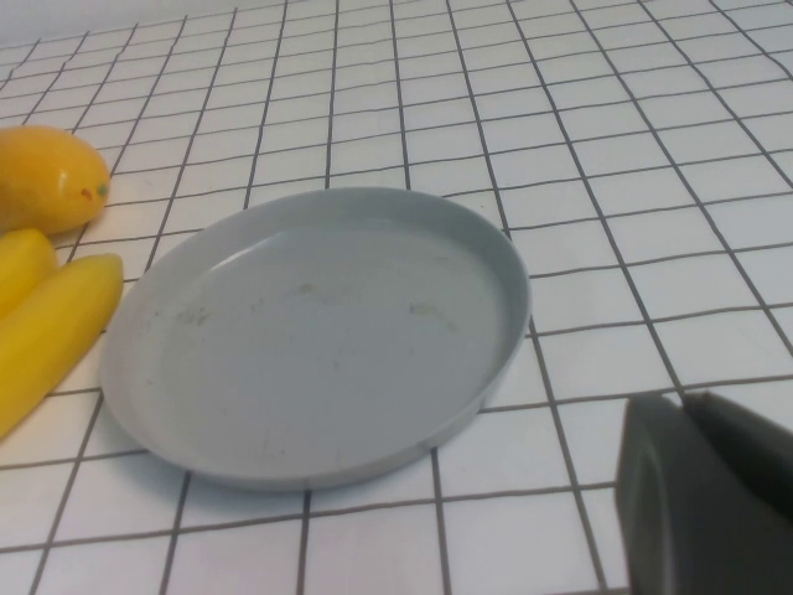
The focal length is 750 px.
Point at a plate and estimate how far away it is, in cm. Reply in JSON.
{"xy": [326, 334], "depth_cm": 35.4}
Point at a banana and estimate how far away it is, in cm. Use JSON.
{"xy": [47, 334], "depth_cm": 33.3}
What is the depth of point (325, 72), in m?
0.598
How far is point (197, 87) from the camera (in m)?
0.607
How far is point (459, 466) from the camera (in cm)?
28.8
